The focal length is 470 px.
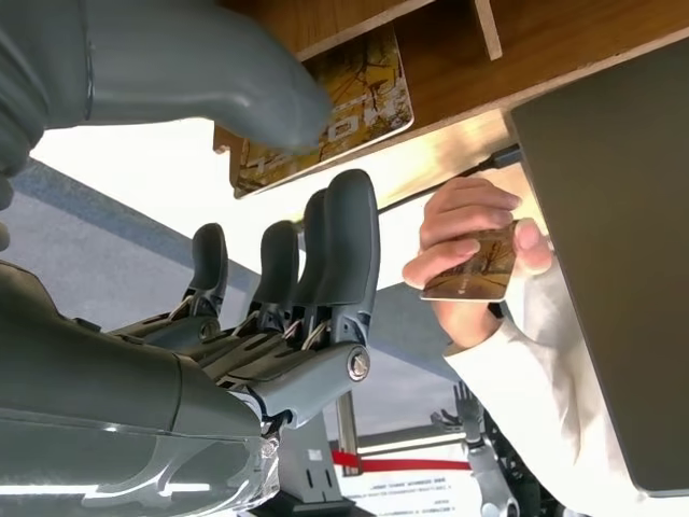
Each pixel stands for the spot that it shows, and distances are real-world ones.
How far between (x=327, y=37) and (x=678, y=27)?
0.296 feet

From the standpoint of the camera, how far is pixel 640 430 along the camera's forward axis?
0.171 m

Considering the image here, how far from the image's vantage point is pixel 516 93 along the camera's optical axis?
0.133m

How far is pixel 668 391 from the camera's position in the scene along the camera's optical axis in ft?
0.573

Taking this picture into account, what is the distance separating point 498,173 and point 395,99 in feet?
0.929

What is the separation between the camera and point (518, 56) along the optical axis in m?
0.137

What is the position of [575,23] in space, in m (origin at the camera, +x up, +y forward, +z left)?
(0.066, 0.133, -0.065)

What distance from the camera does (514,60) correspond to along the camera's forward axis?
13.7cm

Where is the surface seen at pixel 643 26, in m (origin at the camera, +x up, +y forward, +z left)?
(0.061, 0.124, -0.078)

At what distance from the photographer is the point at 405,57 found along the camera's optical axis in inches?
6.13

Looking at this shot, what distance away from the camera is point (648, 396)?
0.176m

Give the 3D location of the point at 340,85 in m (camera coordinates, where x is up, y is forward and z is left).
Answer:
(0.056, 0.151, 0.001)

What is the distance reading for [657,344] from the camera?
0.609 ft

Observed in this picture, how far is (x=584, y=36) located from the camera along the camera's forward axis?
0.427 feet
